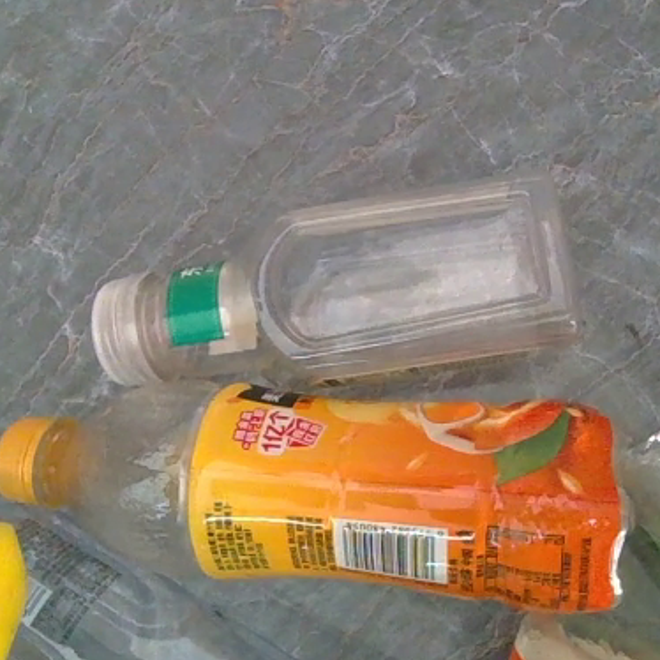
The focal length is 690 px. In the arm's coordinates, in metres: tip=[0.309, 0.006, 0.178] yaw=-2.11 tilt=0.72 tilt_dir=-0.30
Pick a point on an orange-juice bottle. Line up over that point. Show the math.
Orange-juice bottle: pixel (399, 496)
Spot straight below the gripper: (441, 510)
Error right in the image ≈ -0.011 m
Error up in the image ≈ 0.004 m
Image right, in the arm's axes = (cos(yaw), sin(yaw)) = (cos(-2.11), sin(-2.11)) = (-0.513, -0.858)
Image up, in the arm's axes = (-sin(yaw), cos(yaw)) = (0.858, -0.513)
Move = error right × image right + error up × image up = -0.011 × (-0.513, -0.858) + 0.004 × (0.858, -0.513) = (0.009, 0.007) m
Target = tip + move = (0.309, 0.006) + (0.009, 0.007) = (0.318, 0.013) m
Distance to move = √(0.009² + 0.007²) = 0.011 m
Lined up already (within 0.02 m)? 0.011 < 0.02, so yes
